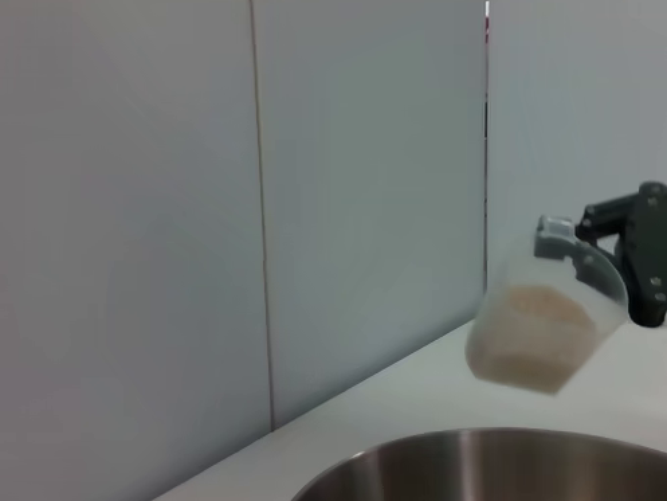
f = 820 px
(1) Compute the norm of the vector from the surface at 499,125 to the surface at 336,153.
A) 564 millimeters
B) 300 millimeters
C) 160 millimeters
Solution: B
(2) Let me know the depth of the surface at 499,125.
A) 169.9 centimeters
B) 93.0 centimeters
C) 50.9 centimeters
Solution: B
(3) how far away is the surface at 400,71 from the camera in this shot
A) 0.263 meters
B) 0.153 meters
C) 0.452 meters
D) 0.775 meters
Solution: D
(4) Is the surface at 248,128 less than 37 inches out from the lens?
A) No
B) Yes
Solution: B
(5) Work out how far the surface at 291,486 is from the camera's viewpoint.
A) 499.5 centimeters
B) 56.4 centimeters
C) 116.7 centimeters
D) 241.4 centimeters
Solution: B
